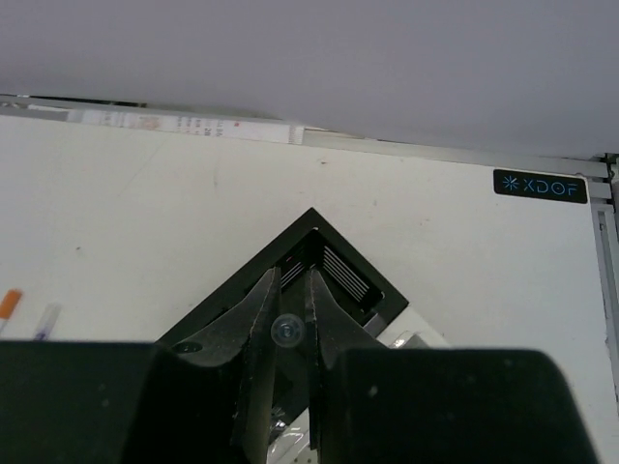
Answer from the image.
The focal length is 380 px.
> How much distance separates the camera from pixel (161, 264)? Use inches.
16.8
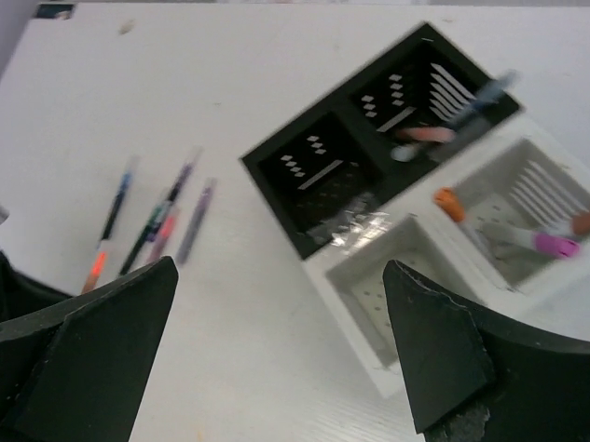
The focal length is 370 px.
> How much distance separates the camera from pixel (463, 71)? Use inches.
10.5
